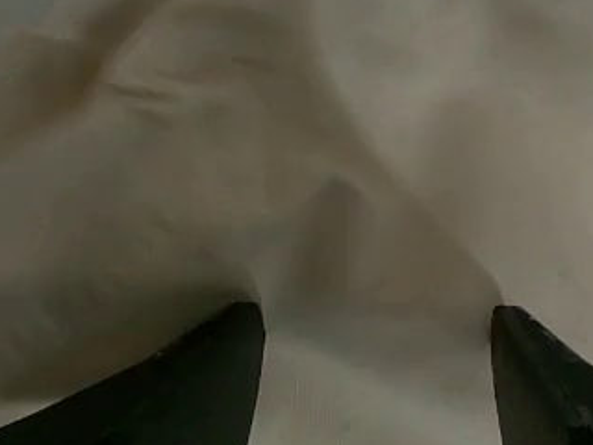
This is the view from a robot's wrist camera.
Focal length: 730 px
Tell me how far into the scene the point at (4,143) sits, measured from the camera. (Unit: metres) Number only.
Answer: 0.138
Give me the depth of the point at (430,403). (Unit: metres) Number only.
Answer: 0.173
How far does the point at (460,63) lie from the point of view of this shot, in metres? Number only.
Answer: 0.147
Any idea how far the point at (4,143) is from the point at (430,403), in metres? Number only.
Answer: 0.108
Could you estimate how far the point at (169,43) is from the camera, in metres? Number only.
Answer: 0.134
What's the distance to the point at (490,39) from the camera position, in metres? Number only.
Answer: 0.147
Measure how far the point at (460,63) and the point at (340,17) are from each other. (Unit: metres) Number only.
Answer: 0.028
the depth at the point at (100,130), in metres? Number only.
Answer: 0.138
